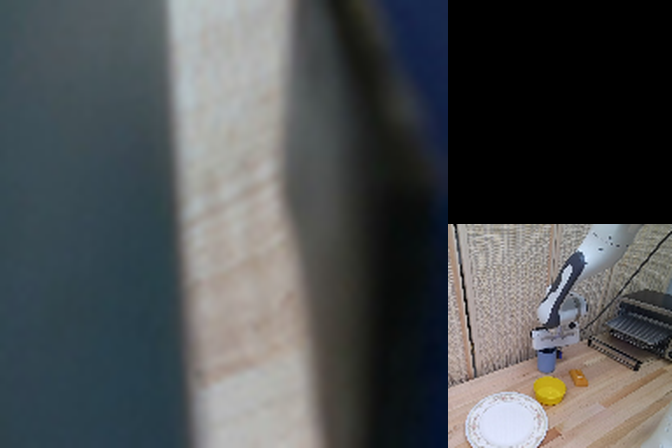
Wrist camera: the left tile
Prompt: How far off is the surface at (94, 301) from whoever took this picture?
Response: 13 cm

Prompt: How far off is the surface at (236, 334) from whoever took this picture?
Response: 14 cm

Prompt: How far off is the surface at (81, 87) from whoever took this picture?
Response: 11 cm

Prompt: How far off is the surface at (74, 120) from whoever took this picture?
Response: 11 cm

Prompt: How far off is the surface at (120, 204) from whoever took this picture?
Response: 12 cm

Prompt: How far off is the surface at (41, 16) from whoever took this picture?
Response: 10 cm

